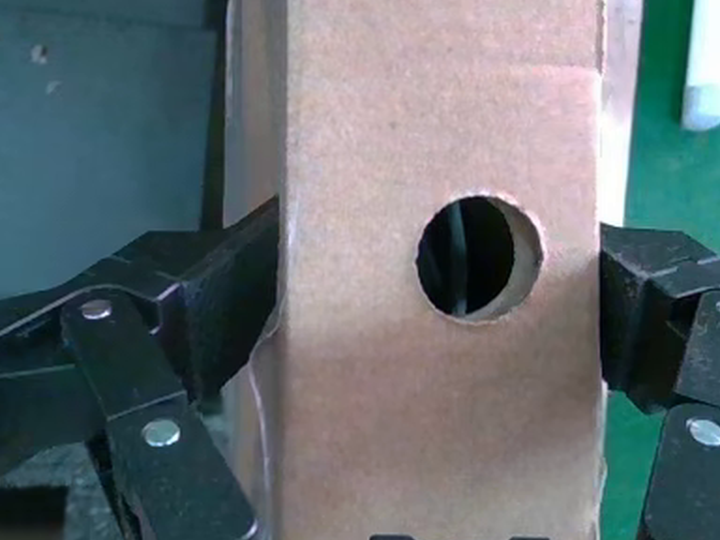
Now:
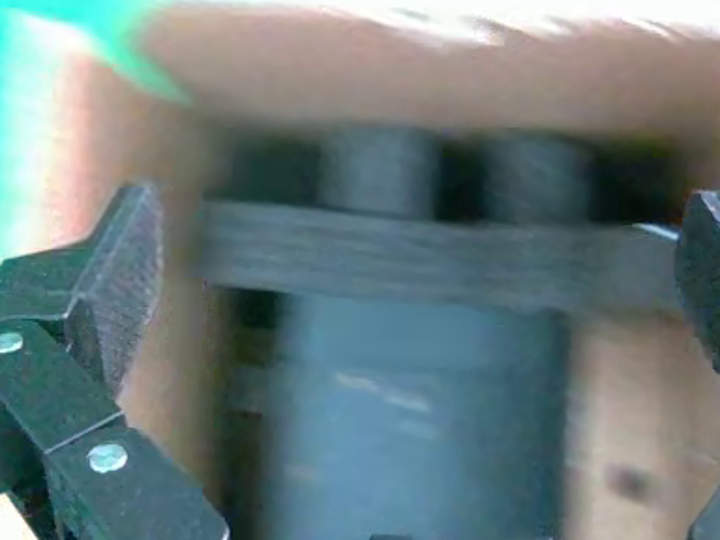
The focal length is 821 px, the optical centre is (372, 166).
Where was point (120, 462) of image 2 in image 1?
on the gripper
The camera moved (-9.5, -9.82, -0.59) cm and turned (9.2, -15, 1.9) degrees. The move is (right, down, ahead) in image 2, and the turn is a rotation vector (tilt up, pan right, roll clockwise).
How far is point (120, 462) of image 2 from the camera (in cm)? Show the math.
Same point in image 1: it moves with the camera, so can't triangulate
Depth by eye ≈ 8.0 cm
